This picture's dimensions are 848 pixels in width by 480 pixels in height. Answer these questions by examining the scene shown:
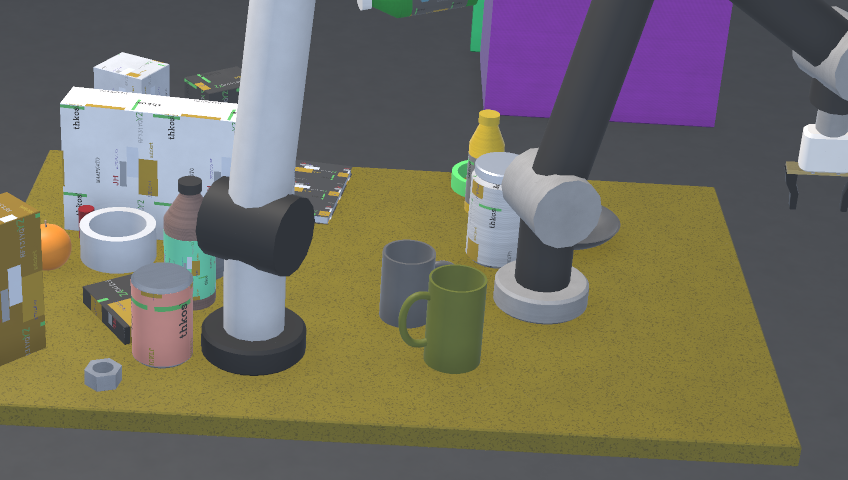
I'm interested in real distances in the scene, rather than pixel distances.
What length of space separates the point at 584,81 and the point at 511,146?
2.407 meters

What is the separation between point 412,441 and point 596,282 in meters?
0.447

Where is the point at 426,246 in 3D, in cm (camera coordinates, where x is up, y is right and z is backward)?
(-0.8, 0.3, -222.8)

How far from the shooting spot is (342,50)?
5.077 metres

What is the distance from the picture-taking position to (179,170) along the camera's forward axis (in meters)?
2.338

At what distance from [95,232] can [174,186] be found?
12.3 cm

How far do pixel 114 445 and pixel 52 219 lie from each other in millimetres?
910

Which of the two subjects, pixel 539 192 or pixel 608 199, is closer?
pixel 539 192

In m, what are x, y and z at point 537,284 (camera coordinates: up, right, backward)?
(-0.058, 0.147, -2.249)

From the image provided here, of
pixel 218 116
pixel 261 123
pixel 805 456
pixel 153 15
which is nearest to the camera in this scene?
pixel 261 123

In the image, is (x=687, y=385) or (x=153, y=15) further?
(x=153, y=15)

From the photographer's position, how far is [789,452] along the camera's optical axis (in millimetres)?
2038

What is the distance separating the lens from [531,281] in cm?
225.2

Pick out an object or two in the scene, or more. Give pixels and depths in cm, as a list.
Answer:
- jar [491,214]: 233.5 cm

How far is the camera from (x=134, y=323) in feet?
6.840

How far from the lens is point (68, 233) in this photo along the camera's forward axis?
2392 millimetres

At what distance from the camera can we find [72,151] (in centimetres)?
234.5

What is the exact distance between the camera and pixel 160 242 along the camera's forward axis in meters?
2.385
